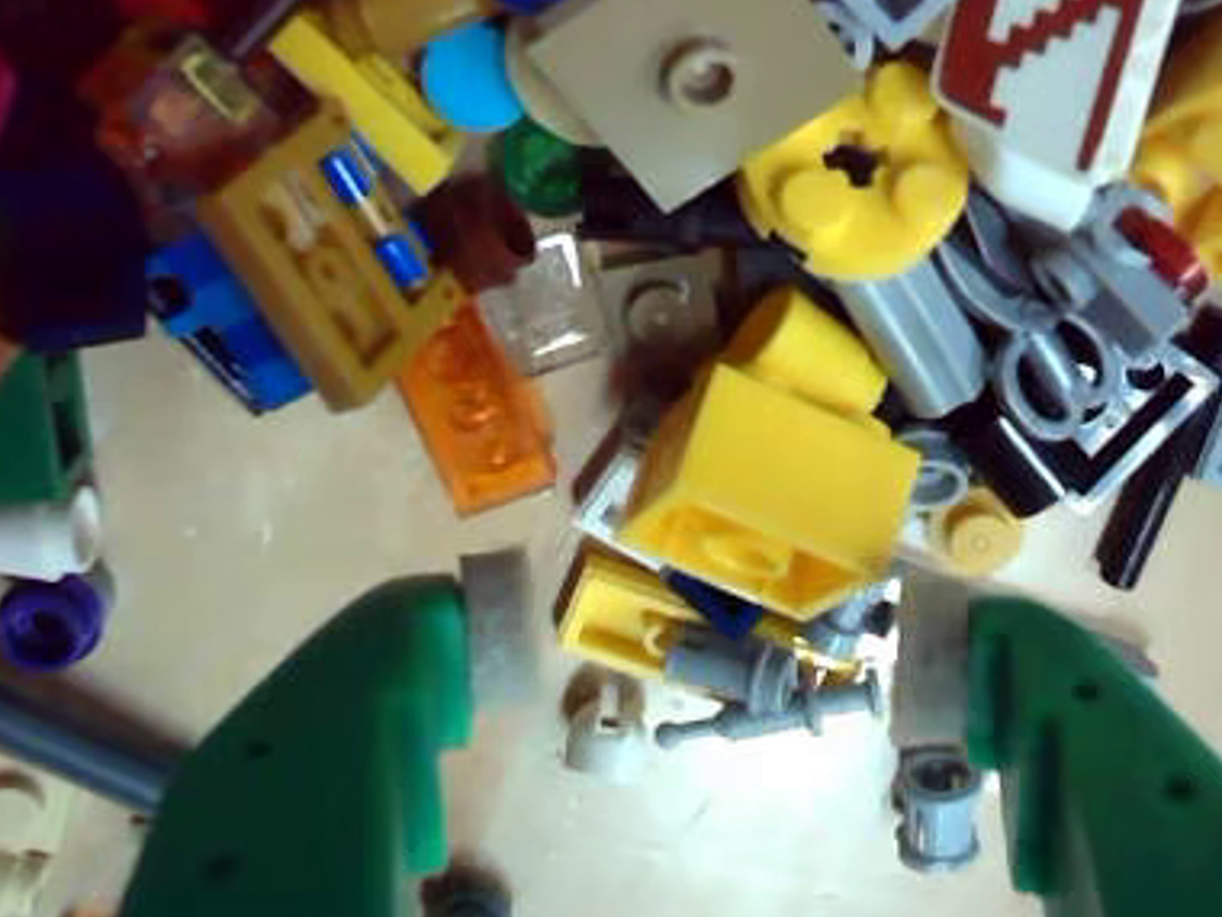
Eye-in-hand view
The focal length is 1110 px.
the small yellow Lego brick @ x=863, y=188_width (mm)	15
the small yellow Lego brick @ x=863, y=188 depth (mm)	86
